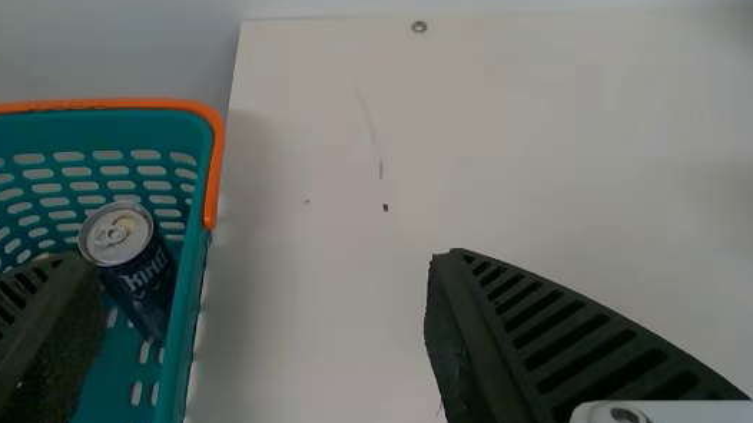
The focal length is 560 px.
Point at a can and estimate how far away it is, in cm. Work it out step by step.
Location: (120, 238)
Edges: (107, 291), (169, 249)
Size in the image = sqrt((169 - 107)^2 + (291 - 249)^2) = 75 px
Physical size: about 5.4 cm
Depth = focal length * physical size / size in the image = 560 * 5.4 / 75 = 40.3 cm
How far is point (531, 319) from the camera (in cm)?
9.3
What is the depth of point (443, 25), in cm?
52.1
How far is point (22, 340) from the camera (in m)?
0.09
